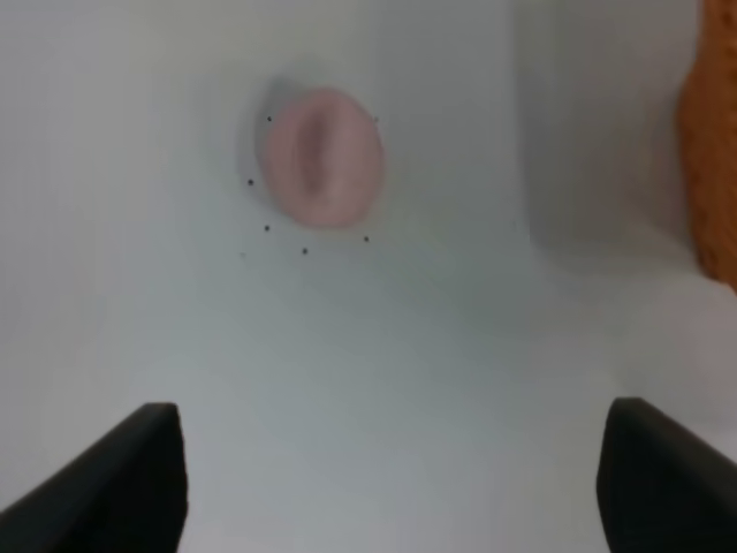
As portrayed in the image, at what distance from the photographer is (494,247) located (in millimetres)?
407

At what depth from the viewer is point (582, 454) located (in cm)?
39.2

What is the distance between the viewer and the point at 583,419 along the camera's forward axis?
39.5cm

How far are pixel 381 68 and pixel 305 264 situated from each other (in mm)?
127

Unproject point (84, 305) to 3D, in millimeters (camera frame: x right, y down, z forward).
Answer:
(-153, 18, 382)

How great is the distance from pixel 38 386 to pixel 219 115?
178mm

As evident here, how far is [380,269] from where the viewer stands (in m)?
0.399

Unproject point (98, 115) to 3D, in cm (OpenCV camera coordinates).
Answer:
(-15.2, -8.9, 40.0)

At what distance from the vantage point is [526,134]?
1.377 ft

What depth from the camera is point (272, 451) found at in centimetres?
37.8

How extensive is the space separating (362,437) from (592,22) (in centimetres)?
28.5

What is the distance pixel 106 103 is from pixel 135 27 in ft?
0.161

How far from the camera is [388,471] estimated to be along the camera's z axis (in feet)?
1.251

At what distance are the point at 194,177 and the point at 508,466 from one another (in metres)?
0.238

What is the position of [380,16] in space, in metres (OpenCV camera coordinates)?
(0.008, -0.154, 0.424)

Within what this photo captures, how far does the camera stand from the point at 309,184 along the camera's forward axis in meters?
0.359

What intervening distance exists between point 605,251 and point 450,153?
10.7cm

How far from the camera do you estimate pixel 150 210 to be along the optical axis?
394mm
